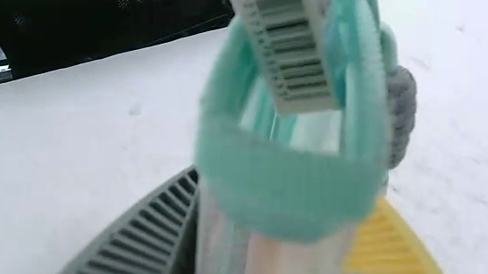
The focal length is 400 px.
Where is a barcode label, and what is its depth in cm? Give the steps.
Position in the image: (277, 20)
Endpoints: (261, 54), (314, 36)
Size in pixels = √((314 − 261)² + (54 − 36)²) = 56 px
True size ≈ 1.2 cm
Distance from the camera = focal length × true size ÷ size in pixels = 400 × 1.2 ÷ 56 = 8.6 cm
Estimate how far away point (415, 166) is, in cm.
33.5
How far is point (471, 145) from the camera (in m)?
0.35
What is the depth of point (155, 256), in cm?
8.6
